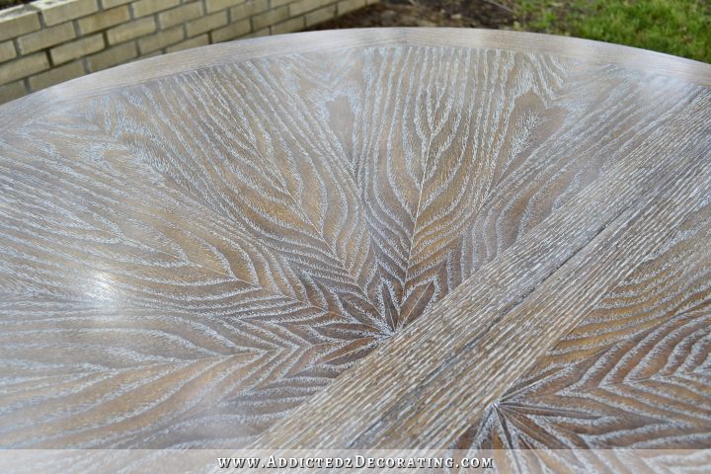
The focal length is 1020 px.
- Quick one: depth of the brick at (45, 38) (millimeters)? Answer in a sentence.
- Seen from the camera, the brick at (45, 38) lies at a depth of 3133 millimeters.
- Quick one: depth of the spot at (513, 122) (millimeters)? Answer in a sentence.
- Seen from the camera, the spot at (513, 122) lies at a depth of 2216 millimeters.
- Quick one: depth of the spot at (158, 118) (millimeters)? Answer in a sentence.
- Seen from the camera, the spot at (158, 118) lies at a depth of 2222 millimeters.
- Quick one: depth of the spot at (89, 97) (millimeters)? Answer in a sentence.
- Seen from the camera, the spot at (89, 97) lies at a depth of 2266 millimeters.
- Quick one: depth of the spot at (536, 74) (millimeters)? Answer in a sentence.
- Seen from the camera, the spot at (536, 74) lies at a depth of 2347 millimeters.
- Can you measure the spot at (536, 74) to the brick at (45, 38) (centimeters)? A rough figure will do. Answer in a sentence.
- The real-world distance between the spot at (536, 74) and the brick at (45, 38) is approximately 160 centimeters.
